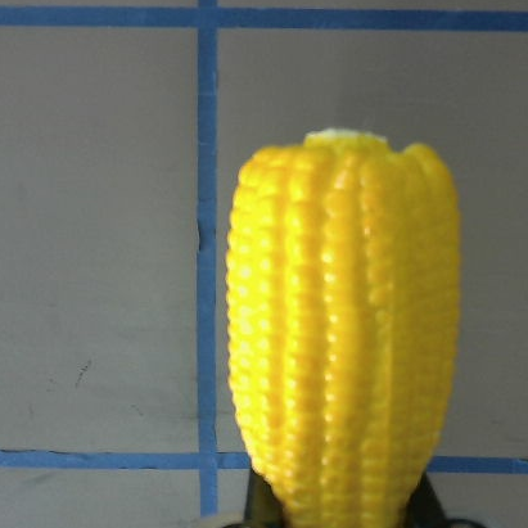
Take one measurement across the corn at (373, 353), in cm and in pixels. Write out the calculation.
True span ≈ 4.9 cm
Edge pixels: (229, 353), (454, 353)
Span in pixels = 454 − 229 = 225 px
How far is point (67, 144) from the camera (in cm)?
30.8
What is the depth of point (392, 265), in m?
0.11
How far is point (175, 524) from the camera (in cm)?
34.7
